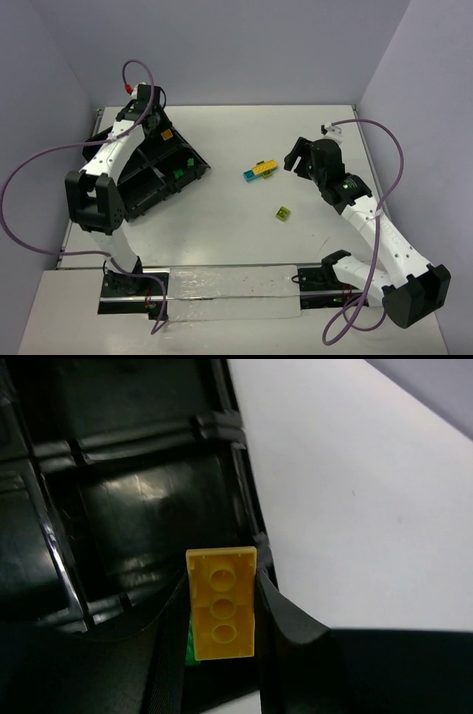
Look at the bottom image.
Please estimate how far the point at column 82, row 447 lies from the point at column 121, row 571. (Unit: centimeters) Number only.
13
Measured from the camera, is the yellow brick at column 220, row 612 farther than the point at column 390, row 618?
no
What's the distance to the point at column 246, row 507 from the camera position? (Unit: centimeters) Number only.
28
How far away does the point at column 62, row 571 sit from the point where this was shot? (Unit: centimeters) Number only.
21
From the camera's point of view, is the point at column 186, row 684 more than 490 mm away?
no
